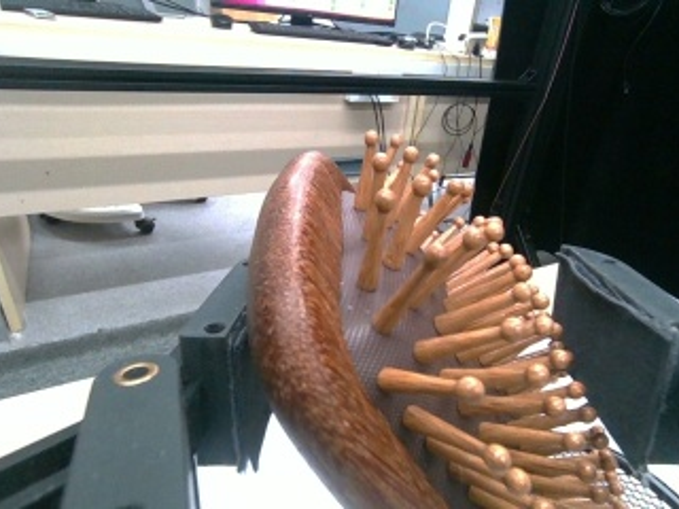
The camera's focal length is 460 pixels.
Would you say pixel x=83, y=295 lies more than 3000 mm from where the camera is?
no
What's the camera depth reading for pixel x=610, y=234 in mm?
about 1321 mm
How much deeper does pixel x=130, y=126 sit in the image than pixel x=652, y=408 in mm?
about 1077 mm
